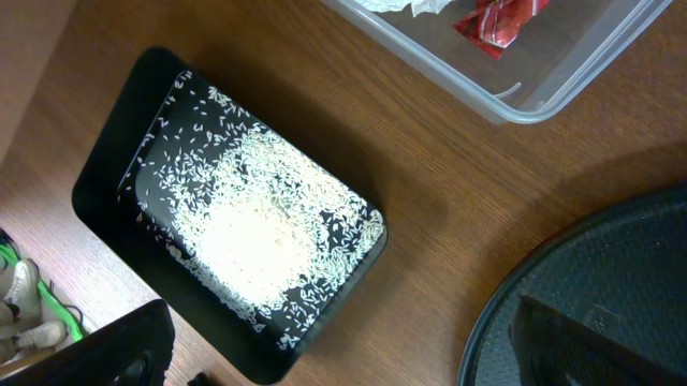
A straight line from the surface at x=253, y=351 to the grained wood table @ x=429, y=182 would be 8.7 in long.
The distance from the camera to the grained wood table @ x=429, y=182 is 11.3 in.
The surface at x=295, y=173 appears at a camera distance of 12.3 in.
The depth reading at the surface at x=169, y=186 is 13.8 in.
